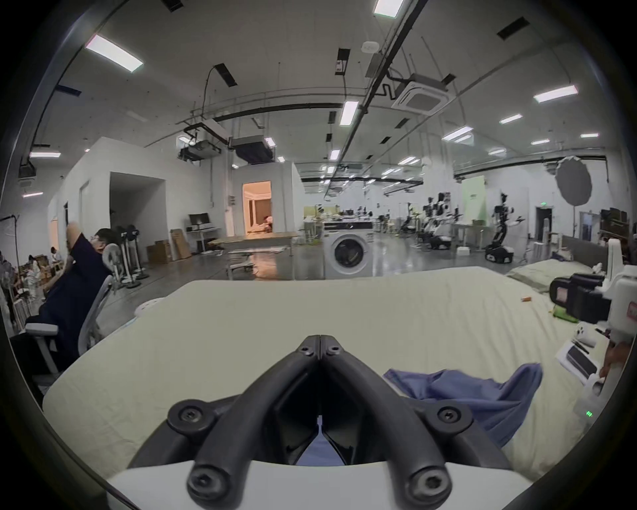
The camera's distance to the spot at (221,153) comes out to 18.0 ft.
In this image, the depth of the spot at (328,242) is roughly 6.9 ft.
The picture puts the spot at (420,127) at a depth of 16.6 ft.
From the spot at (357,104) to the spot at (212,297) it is 14.3 ft.
